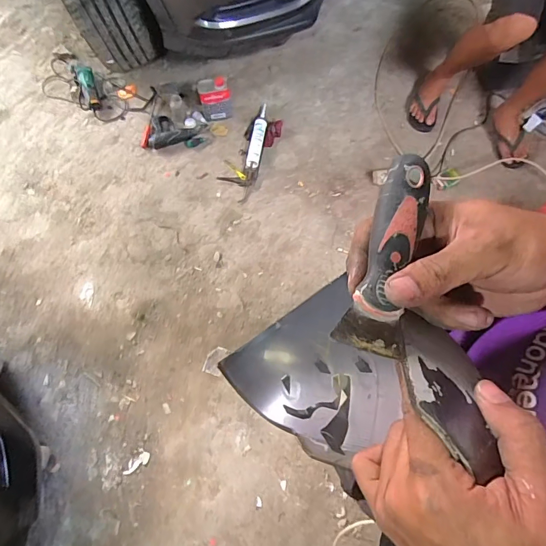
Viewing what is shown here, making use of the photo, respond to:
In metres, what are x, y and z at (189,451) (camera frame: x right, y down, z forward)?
(-0.269, 0.577, 1.268)

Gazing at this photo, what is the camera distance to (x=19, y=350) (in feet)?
4.59

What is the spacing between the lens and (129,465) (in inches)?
50.16

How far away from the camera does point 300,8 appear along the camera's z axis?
146.6 centimetres

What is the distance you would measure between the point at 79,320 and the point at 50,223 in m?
0.42

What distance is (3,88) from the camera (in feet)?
5.95

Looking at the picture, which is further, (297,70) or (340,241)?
(297,70)

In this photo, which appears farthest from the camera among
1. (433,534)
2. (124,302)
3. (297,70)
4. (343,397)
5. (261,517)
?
(297,70)

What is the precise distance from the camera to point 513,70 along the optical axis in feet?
5.16

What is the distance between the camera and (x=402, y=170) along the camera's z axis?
0.823 feet

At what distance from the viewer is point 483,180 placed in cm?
151.4

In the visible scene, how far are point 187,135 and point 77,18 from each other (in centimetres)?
53.6

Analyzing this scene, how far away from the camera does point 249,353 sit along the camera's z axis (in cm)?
44.3

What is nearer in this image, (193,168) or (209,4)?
(209,4)

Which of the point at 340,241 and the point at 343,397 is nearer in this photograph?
the point at 343,397

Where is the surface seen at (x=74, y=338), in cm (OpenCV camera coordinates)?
(-70.9, 23.5, 140.7)

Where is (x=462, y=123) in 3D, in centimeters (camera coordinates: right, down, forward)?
(79.3, -62.6, 164.3)

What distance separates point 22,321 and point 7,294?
0.423ft

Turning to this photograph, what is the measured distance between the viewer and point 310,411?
1.268 ft

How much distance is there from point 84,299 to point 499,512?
148.1 cm

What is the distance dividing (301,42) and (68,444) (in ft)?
6.29

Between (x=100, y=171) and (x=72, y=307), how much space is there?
59.0cm

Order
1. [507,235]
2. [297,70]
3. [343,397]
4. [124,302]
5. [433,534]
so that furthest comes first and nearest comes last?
[297,70], [124,302], [343,397], [507,235], [433,534]
